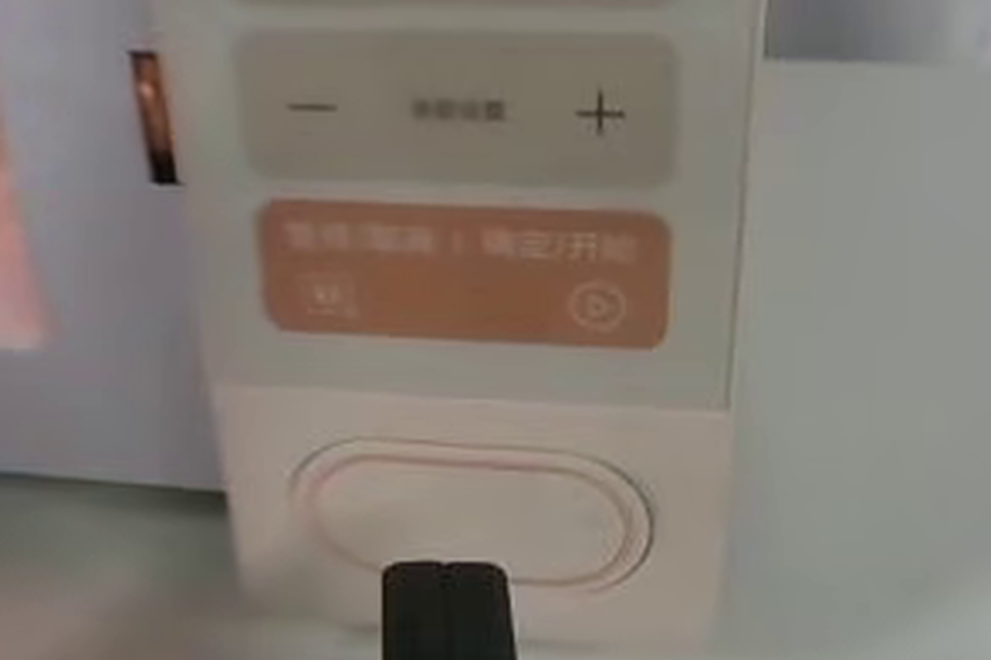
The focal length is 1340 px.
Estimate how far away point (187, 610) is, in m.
0.25
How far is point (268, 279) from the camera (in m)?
0.20
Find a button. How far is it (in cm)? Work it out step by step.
Location: (563, 519)
Edge pixels: (295, 499), (652, 529)
Apparent size = √((652 − 295)² + (529 − 499)²) = 358 px
Actual size ≈ 5.7 cm
Distance from the camera = focal length × actual size / apparent size = 1340 × 5.7 / 358 = 21.3 cm
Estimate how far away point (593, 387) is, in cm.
19.5
